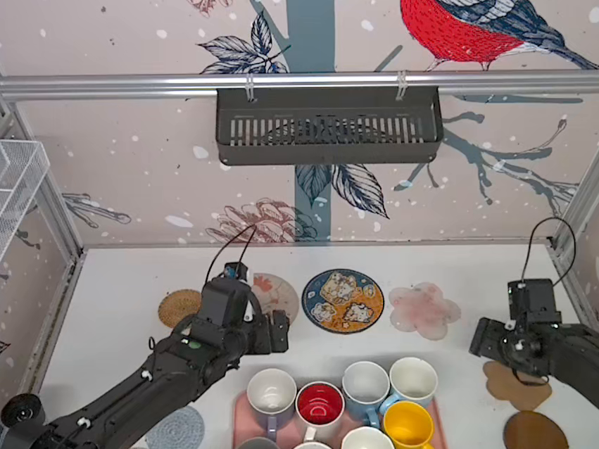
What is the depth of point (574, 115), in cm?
101.4
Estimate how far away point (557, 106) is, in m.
0.999
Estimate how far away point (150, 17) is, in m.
0.891
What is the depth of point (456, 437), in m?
0.919
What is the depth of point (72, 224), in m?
1.224
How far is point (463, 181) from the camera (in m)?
1.154
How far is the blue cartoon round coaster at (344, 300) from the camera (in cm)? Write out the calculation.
True span: about 18.3 cm
Edge pixels: (303, 300), (386, 300)
Span in the image = 386 - 303 = 83 px
Focal length: about 510 px
Distance from the camera = focal length * true span / span in the image = 510 * 18.3 / 83 = 112.4 cm
